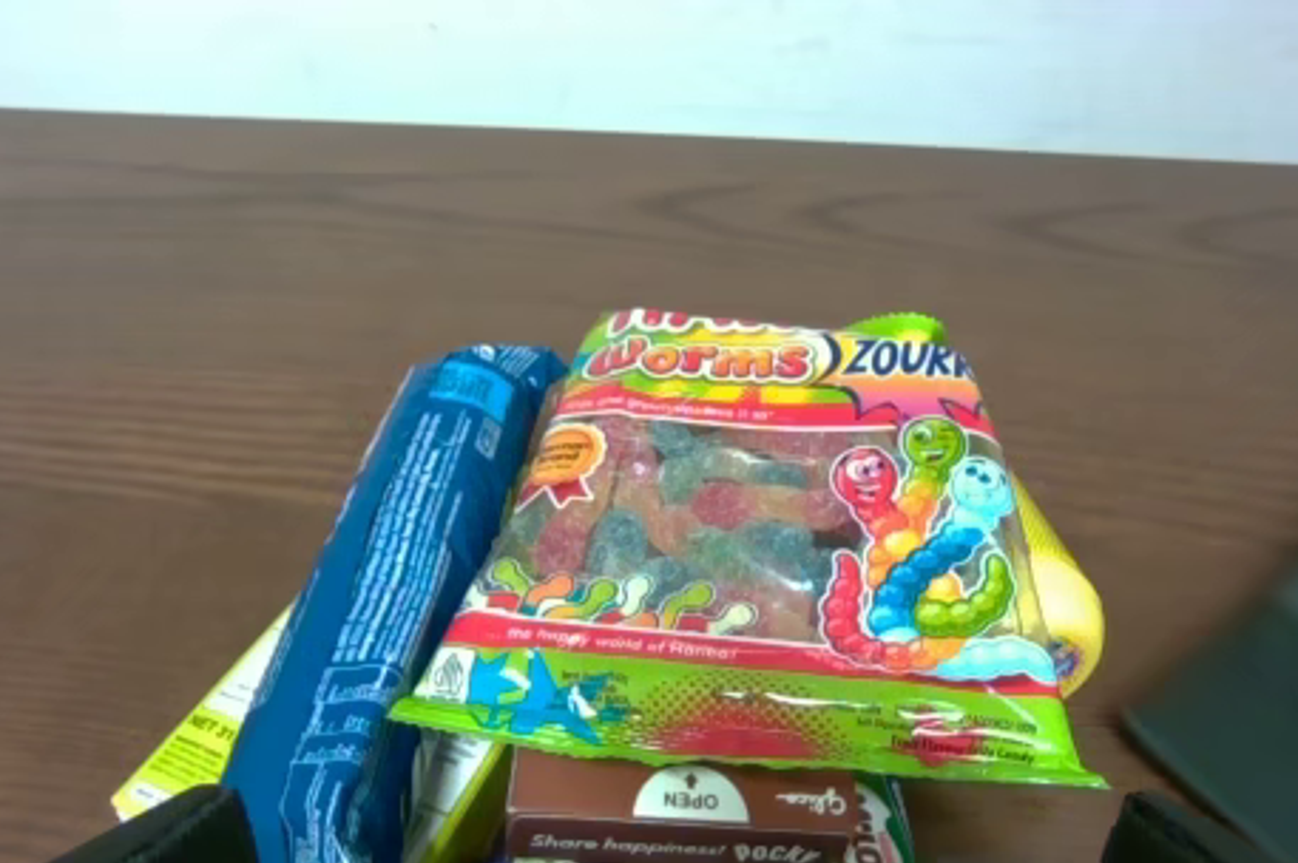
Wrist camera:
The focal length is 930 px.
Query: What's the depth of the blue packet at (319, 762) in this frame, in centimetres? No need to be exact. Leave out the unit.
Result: 18
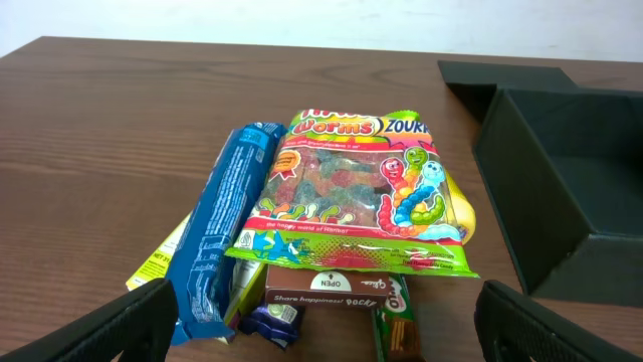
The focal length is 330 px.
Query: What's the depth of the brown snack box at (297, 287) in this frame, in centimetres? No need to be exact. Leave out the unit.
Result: 19
